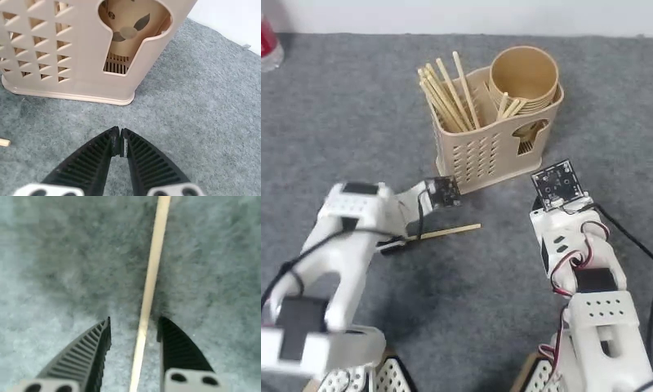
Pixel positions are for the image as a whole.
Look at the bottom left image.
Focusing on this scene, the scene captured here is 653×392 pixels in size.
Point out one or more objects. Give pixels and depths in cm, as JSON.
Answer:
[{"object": "chopstick", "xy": [153, 269], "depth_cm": 11.9}]

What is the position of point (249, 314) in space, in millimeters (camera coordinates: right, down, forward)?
(81, 12, 125)

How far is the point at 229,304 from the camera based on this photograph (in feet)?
0.407

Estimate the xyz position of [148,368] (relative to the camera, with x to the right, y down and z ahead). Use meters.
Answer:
(0.017, 0.060, 0.154)

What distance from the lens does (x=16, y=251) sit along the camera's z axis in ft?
0.410

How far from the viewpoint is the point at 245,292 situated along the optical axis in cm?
12.0

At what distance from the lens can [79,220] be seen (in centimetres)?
11.4

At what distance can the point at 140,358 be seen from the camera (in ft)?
0.481

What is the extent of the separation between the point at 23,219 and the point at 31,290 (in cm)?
4.8

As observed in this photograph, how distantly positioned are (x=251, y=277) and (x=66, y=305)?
0.126 metres

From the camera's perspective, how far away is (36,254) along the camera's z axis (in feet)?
0.408

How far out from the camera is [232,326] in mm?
130

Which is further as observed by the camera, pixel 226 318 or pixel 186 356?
pixel 226 318

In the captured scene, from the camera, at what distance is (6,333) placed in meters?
0.152

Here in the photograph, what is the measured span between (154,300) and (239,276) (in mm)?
55

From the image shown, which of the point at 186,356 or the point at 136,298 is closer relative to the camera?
the point at 186,356

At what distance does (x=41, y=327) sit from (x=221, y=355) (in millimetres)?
141
